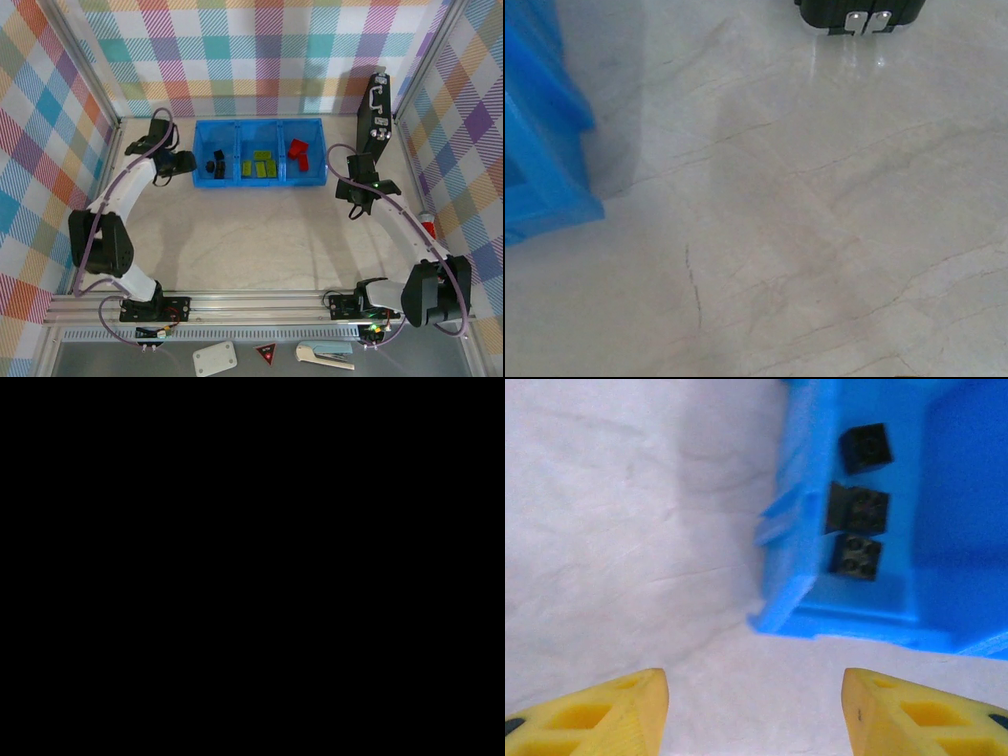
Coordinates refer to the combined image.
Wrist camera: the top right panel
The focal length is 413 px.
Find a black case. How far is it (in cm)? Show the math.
Position in the image: (856, 8)
Opposite edges: (800, 13), (918, 13)
Apparent span = 918 - 800 = 118 px
Physical span ≈ 6.2 cm
Distance from the camera = focal length * physical span / apparent span = 413 * 6.2 / 118 = 21.7 cm
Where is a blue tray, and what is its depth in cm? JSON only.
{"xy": [526, 129], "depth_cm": 14.2}
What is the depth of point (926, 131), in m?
0.23
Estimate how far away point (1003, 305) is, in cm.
22.1
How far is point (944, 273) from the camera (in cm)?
22.3
